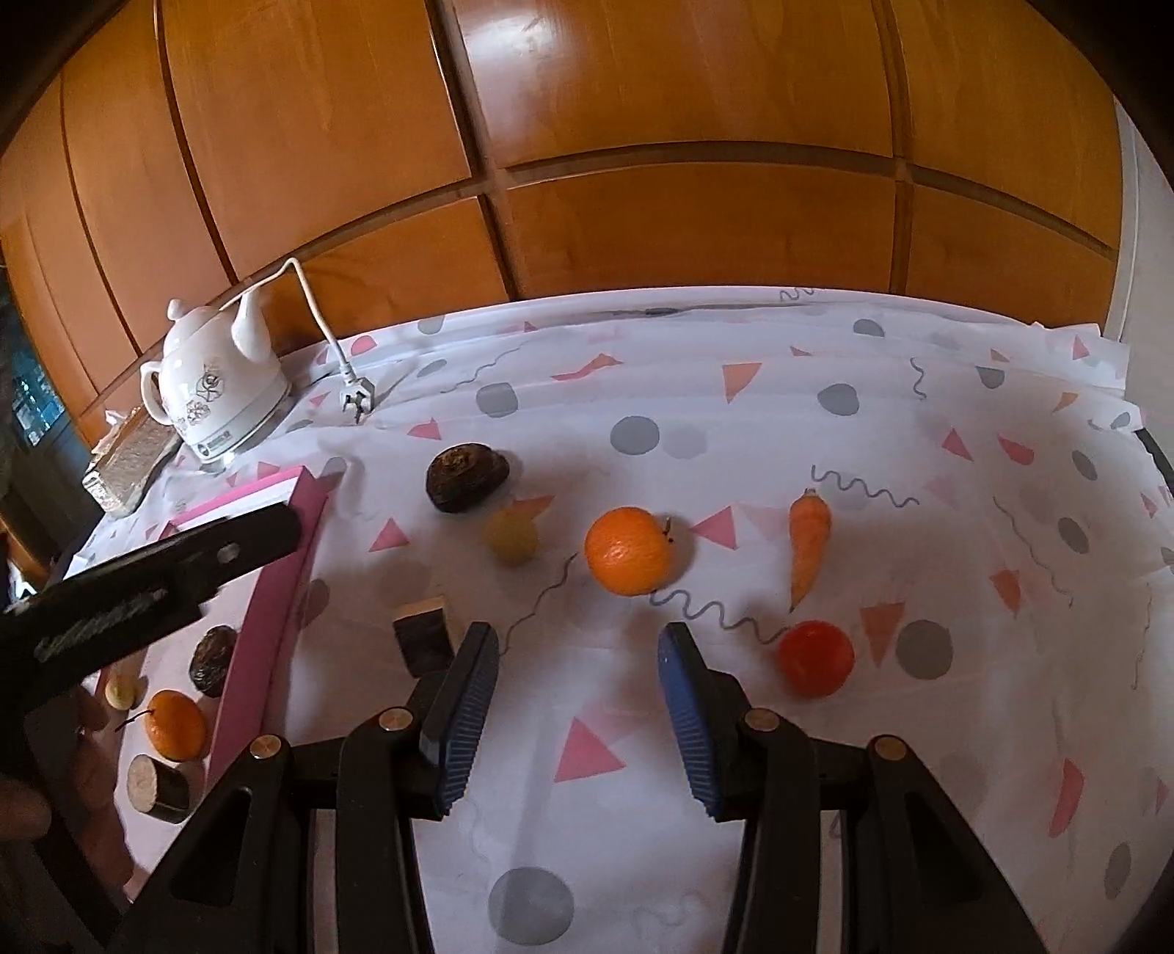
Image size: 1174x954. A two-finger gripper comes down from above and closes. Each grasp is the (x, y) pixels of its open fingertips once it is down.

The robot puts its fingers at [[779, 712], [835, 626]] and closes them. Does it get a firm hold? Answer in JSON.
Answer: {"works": true}

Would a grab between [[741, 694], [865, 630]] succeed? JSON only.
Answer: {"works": true}

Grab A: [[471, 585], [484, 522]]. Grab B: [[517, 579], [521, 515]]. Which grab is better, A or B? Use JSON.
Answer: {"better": "B", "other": "slips"}

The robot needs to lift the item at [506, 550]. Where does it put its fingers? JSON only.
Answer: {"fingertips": [[491, 593], [528, 506]]}

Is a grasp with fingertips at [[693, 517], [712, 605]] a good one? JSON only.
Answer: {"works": false, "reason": "misses"}

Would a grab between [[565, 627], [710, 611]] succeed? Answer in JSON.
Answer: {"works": false, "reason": "misses"}

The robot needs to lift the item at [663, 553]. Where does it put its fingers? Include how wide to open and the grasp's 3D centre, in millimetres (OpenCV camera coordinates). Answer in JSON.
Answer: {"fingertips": [[564, 571], [695, 551]], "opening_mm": 60, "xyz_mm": [24, 22, 201]}

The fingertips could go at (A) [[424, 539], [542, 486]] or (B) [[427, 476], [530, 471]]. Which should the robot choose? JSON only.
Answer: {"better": "B", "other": "slips"}

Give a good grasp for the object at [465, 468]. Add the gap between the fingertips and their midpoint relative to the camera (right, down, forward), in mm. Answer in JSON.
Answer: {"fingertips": [[417, 512], [527, 462]], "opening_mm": 72, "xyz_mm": [-61, -15, 260]}

